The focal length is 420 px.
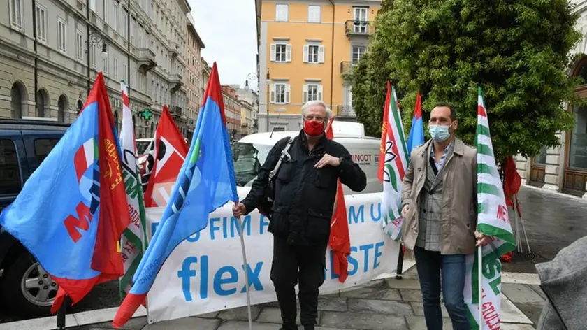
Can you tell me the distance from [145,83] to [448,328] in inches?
1799

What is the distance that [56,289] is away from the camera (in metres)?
4.29

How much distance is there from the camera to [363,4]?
41.9 meters

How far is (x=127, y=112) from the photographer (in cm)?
398

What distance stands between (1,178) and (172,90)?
191ft

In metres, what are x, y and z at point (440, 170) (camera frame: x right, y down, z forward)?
(1.09, 0.04, 3.13)

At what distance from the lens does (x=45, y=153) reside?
14.6 feet

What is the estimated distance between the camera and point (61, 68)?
964 inches

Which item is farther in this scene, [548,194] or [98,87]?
[548,194]

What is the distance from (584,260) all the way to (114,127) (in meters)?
3.42

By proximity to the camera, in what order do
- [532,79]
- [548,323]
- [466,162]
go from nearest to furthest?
[548,323], [466,162], [532,79]

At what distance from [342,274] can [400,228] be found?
94 centimetres

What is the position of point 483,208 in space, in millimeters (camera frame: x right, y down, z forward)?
(1341, 309, 2992)

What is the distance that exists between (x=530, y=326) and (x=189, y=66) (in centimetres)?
7638

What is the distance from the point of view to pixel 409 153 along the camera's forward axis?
549 centimetres

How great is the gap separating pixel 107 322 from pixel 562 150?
16.6 metres

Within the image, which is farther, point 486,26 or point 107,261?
point 486,26

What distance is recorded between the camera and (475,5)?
5.82m

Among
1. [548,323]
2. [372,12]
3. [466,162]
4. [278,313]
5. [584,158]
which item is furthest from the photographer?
[372,12]

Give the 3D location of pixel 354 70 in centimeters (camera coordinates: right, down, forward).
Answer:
(304, -467, 2102)

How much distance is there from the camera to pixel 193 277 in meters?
4.07

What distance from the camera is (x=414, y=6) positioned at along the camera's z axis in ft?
20.8

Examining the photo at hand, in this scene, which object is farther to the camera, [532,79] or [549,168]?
[549,168]
